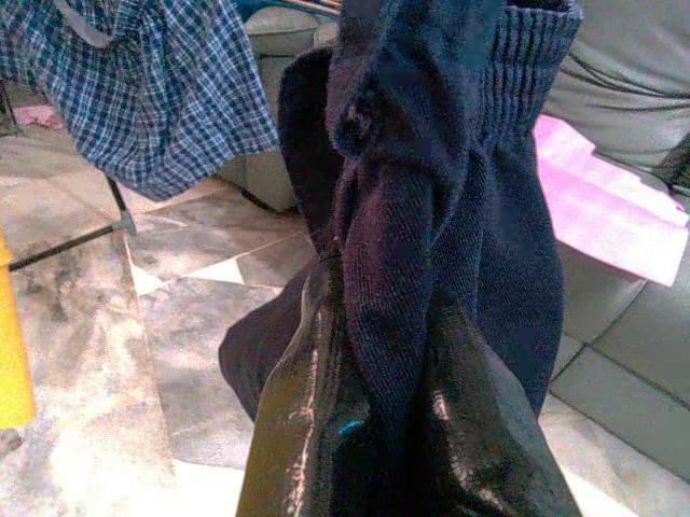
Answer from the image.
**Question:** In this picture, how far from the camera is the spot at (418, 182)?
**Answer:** 0.066m.

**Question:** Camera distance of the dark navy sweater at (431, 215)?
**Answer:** 0.067m.

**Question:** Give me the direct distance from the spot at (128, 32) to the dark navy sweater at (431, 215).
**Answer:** 0.665m.

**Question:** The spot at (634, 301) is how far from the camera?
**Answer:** 0.709m.

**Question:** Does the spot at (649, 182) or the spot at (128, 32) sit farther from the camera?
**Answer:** The spot at (649, 182).

